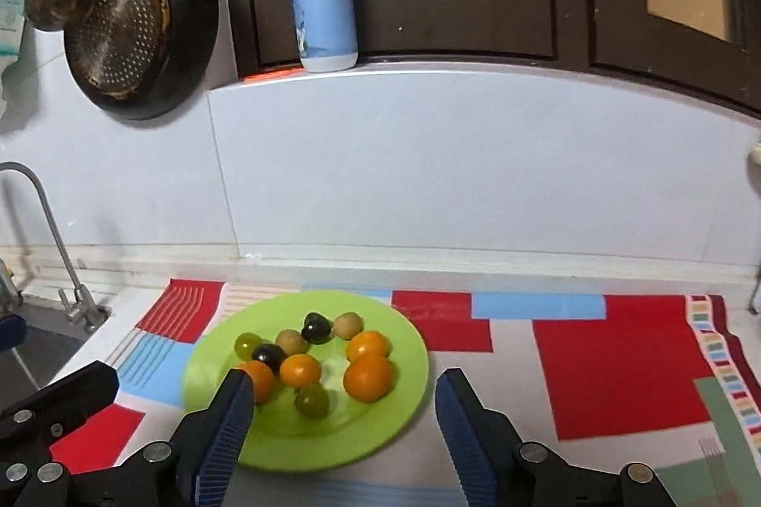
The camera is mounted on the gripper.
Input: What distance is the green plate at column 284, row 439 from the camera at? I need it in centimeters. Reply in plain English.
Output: Along the camera's viewing axis, the green plate at column 284, row 439 is 27.7 cm out.
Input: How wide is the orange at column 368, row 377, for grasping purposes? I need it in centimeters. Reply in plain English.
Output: The real width of the orange at column 368, row 377 is roughly 3.9 cm.
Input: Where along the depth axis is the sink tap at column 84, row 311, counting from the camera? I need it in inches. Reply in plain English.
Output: The range from the camera to the sink tap at column 84, row 311 is 17.5 in.
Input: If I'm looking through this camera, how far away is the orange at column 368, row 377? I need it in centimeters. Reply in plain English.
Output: Looking through the camera, the orange at column 368, row 377 is about 29.5 cm away.
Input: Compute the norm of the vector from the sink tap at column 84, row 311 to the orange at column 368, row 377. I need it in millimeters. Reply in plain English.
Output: The direct distance between the sink tap at column 84, row 311 and the orange at column 368, row 377 works out to 405 mm.
